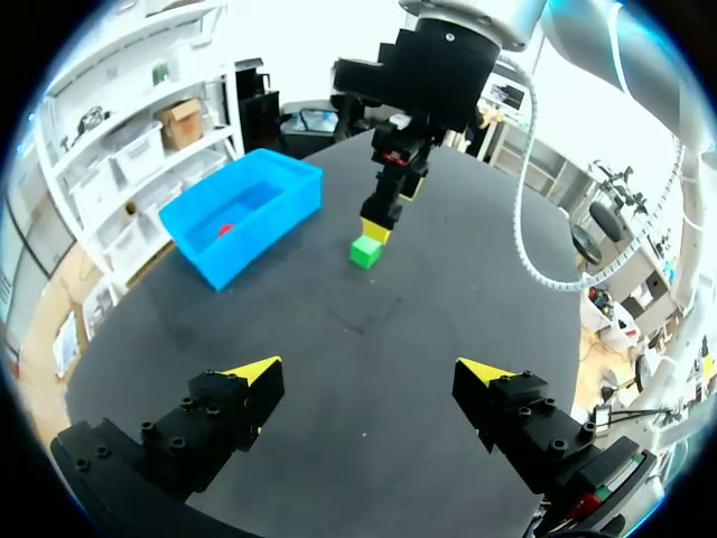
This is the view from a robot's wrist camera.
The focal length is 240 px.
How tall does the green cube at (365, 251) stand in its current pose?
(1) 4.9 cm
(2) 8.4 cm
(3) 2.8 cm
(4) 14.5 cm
3
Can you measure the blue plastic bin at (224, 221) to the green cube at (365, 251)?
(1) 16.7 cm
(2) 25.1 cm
2
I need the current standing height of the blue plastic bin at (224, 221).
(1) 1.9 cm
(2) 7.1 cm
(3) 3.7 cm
2
